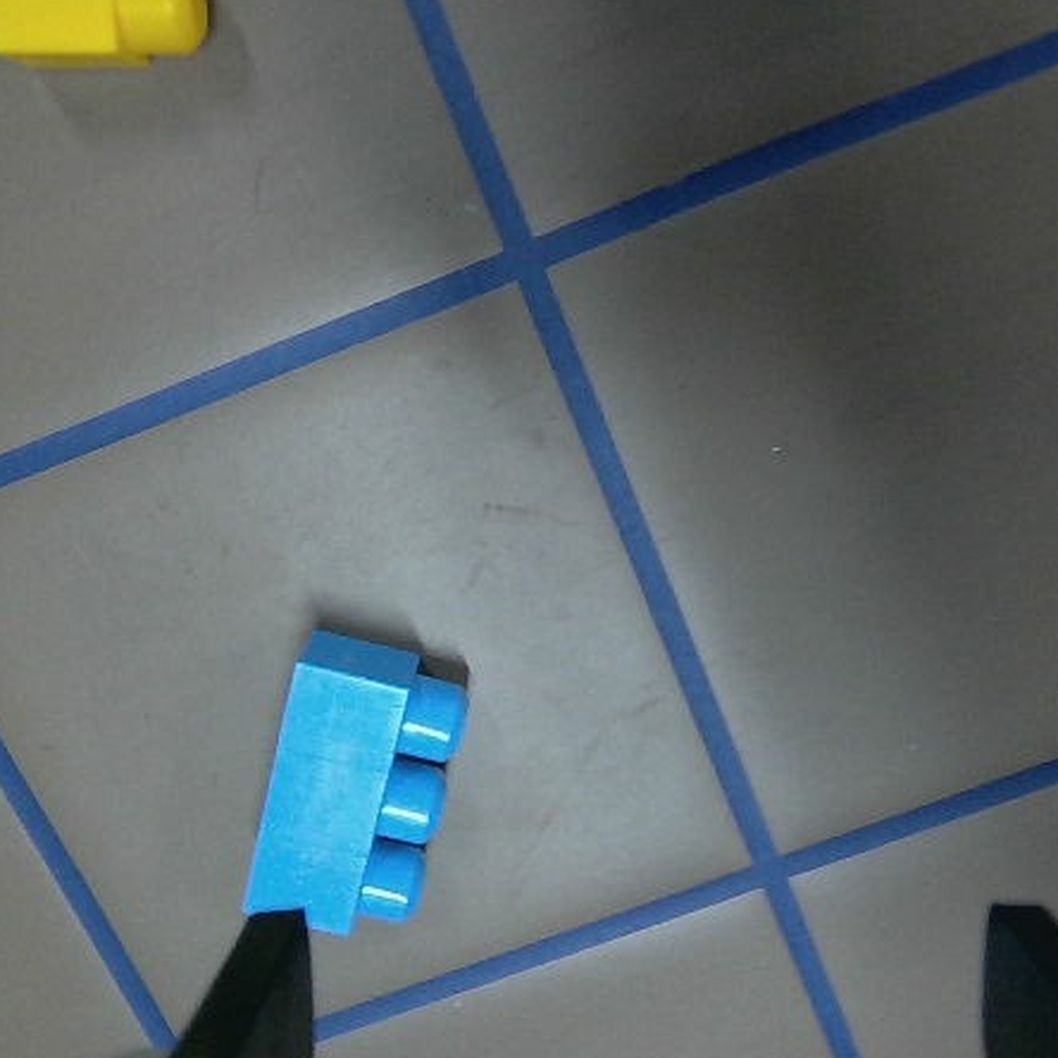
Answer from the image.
- physical length of the blue block at (372, 730) (cm): 9.9
- distance camera to the blue block at (372, 730) (cm): 35.3
- range to the yellow block at (53, 8) (cm): 30.0
- spatial distance the yellow block at (53, 8) to the blue block at (372, 730) (cm): 22.8
- the blue block at (372, 730) grip opening (cm): 5.6
